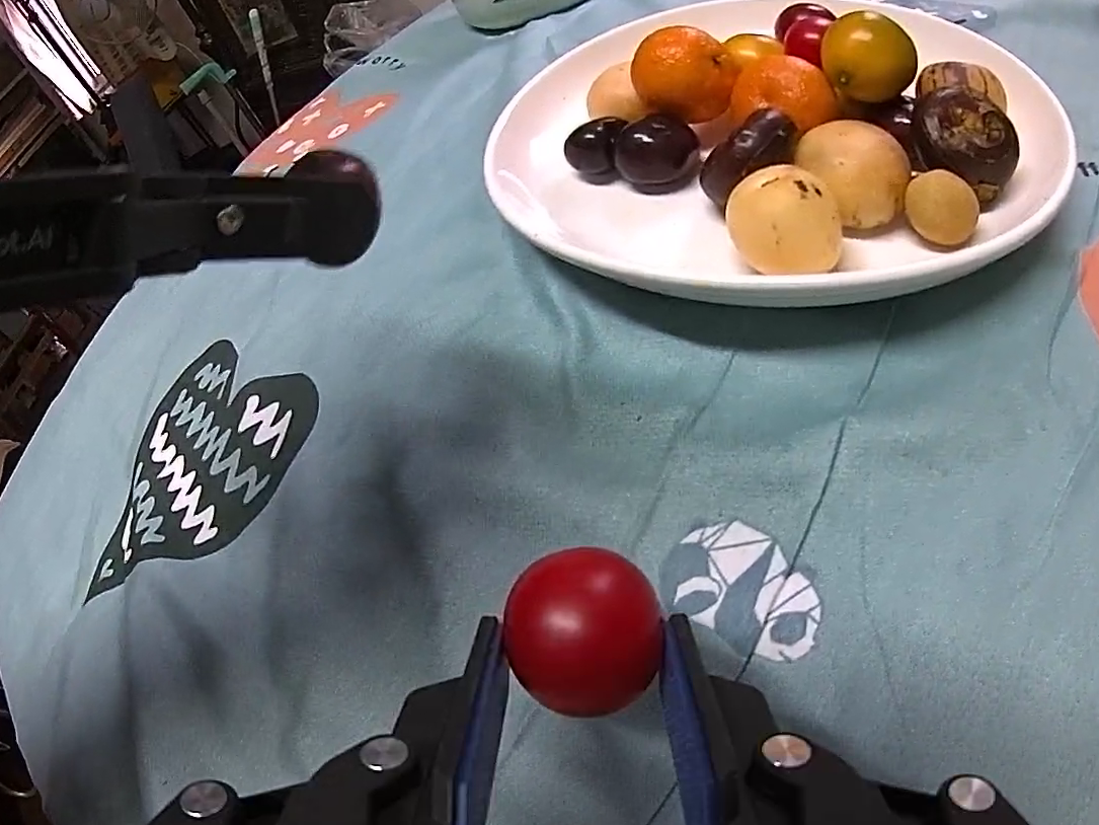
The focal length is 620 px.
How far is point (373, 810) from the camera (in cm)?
6.5
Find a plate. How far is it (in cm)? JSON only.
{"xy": [665, 243], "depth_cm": 21.9}
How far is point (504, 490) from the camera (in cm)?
19.3
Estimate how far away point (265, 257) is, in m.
0.112
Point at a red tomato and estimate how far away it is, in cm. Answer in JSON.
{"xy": [800, 42], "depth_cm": 20.4}
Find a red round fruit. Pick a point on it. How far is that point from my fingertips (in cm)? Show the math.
Where the fingertips would meet: at (593, 649), depth ≈ 12.9 cm
Red round fruit: at (581, 622), depth ≈ 10.9 cm
Ahead = object depth − fingertip depth = 10.9 − 12.9 = -2.0 cm
Right of the fingertips ≈ -0.2 cm
Down from the fingertips ≈ -1.1 cm
Distance = √(ahead² + right² + down²) = √((-2.0)² + (-0.2)² + (-1.1)²) = 2.3 cm
